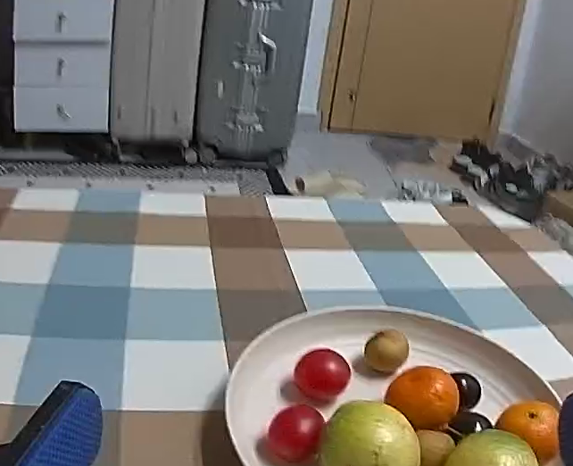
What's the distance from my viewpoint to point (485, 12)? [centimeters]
260.2 centimeters.
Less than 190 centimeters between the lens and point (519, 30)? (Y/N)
N.
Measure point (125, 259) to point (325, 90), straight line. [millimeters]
2351 millimeters.
